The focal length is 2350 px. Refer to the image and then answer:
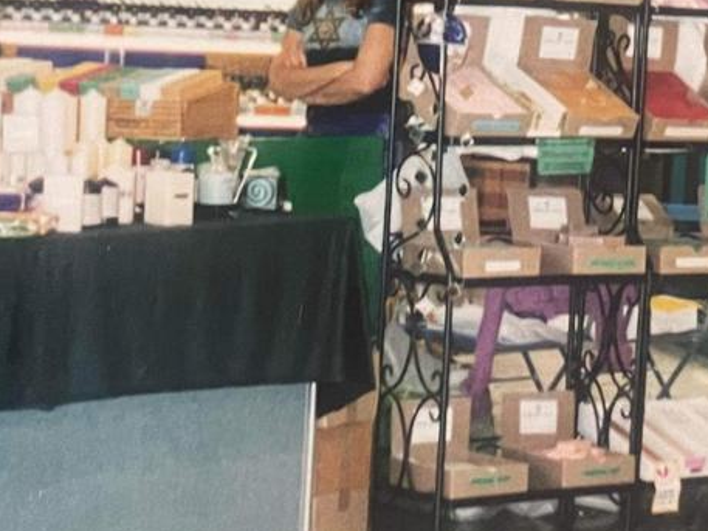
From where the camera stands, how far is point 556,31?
6134mm

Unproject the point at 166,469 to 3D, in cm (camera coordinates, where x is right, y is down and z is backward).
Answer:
(-41, 45, -517)

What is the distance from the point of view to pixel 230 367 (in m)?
5.17

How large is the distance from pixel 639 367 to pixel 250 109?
287 cm

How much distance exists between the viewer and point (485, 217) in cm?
622

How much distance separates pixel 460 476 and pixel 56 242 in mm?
1517

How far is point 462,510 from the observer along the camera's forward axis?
6195 mm

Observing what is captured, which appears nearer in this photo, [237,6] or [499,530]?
[499,530]

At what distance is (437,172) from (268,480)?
2.83 feet

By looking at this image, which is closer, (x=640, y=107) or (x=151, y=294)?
(x=151, y=294)

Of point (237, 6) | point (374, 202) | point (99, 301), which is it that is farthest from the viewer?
point (237, 6)

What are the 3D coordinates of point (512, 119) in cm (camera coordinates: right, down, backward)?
(39, -36, -578)

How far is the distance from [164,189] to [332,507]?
98 cm

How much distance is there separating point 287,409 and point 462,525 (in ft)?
2.73

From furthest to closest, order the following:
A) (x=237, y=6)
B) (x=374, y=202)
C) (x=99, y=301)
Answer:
(x=237, y=6), (x=374, y=202), (x=99, y=301)

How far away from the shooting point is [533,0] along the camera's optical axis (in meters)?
5.90

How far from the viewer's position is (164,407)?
514 cm

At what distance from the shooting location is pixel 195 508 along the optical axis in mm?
5270

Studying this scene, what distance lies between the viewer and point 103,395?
479 cm

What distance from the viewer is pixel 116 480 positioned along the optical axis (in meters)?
5.02

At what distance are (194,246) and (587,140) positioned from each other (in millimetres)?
1332

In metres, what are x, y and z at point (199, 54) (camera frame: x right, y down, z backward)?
(-0.56, -0.76, -8.55)

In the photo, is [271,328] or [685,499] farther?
[685,499]
